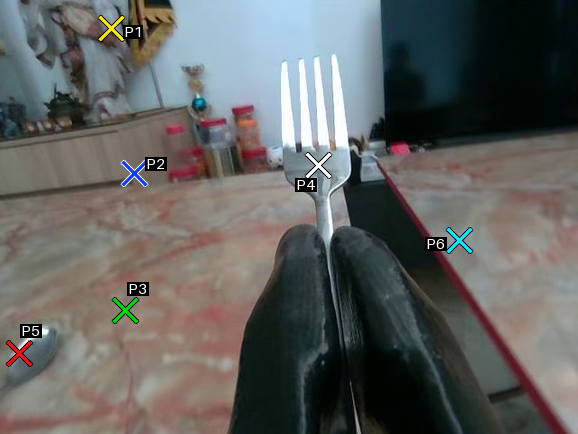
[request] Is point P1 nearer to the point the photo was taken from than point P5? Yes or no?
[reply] No.
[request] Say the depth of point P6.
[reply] ~48.6 cm.
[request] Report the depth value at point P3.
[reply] ~43.2 cm.
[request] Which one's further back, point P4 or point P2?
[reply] Point P2.
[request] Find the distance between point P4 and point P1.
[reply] ~156.3 cm.
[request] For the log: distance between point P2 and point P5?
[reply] ~88.8 cm.
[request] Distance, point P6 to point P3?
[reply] ~43.2 cm.
